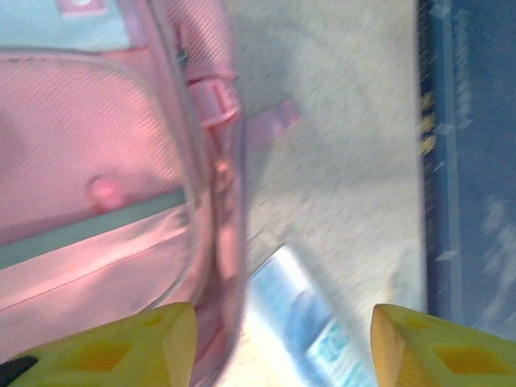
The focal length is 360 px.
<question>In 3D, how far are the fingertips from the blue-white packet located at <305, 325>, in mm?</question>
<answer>247 mm</answer>
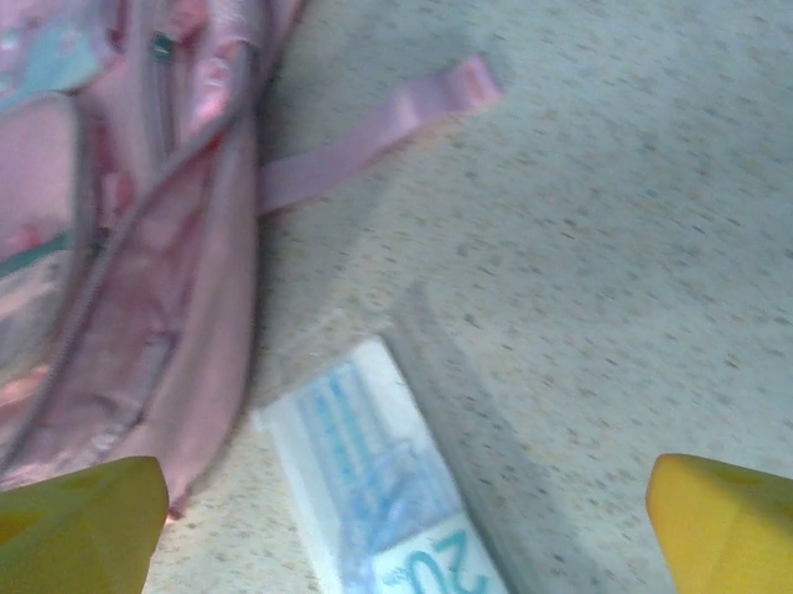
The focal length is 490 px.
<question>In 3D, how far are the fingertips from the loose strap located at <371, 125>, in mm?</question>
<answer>202 mm</answer>
